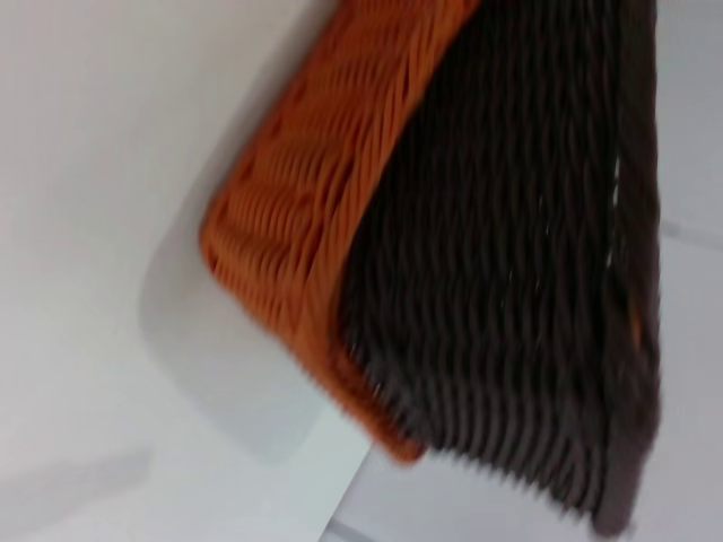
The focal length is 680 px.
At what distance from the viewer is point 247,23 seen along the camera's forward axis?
0.920 ft

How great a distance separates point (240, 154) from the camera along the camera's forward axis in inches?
11.78

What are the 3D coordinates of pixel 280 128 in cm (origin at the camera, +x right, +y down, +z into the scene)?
(-3.8, -6.1, 29.1)

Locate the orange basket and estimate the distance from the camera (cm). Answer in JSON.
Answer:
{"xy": [305, 204], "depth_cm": 24.1}

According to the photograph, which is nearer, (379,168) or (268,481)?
(379,168)

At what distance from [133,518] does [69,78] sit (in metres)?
0.199

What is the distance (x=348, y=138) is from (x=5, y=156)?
109 millimetres

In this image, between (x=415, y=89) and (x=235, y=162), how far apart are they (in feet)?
0.303

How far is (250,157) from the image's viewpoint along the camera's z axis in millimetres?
286

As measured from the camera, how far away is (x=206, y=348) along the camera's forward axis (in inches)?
12.66

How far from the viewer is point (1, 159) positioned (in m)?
0.207

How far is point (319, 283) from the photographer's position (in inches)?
8.49

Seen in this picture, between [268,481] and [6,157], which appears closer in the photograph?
[6,157]

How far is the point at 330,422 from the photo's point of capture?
0.475m

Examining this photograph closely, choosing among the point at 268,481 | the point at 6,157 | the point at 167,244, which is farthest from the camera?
the point at 268,481

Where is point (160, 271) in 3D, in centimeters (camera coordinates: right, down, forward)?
(-8.5, 0.0, 27.9)

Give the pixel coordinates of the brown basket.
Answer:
(508, 247)

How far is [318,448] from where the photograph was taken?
470mm

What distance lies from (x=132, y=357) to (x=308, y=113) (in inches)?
4.83
